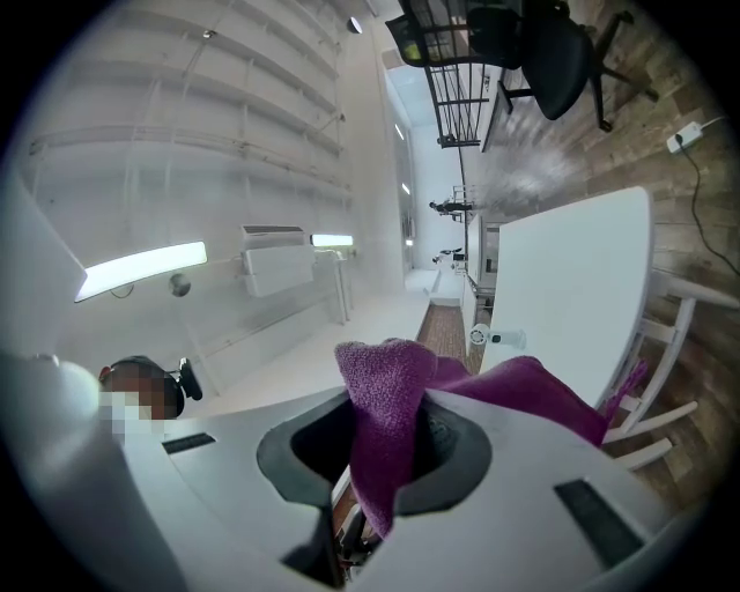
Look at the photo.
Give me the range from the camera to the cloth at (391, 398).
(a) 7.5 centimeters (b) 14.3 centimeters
(a)
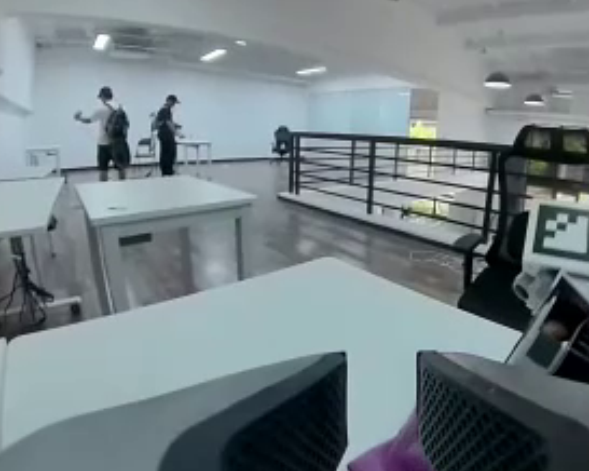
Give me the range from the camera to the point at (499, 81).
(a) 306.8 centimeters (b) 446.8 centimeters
(b)
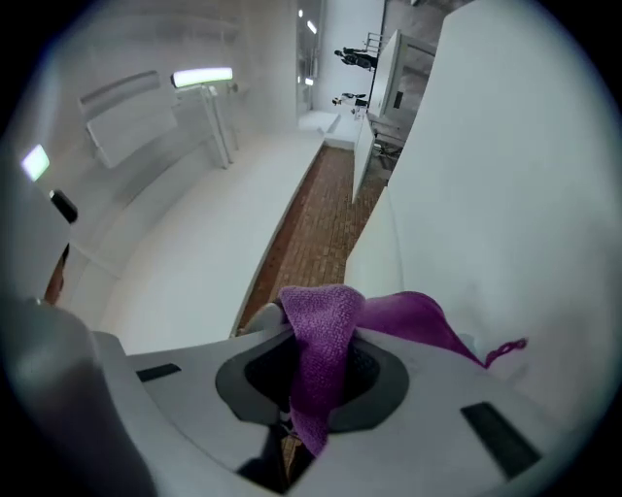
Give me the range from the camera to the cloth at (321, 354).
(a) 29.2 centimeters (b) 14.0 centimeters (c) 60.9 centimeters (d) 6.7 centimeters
(d)
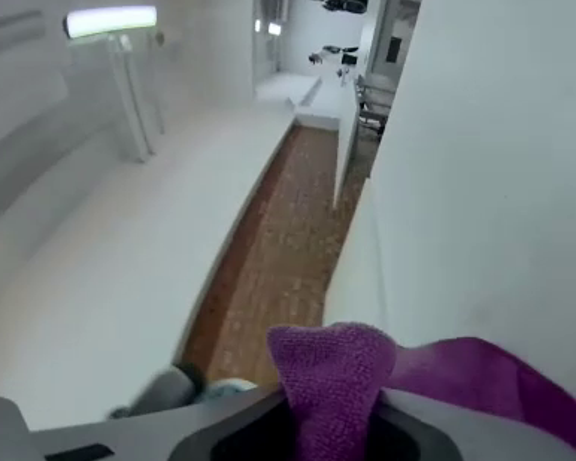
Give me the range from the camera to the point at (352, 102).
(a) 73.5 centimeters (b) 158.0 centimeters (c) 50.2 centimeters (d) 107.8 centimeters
(d)
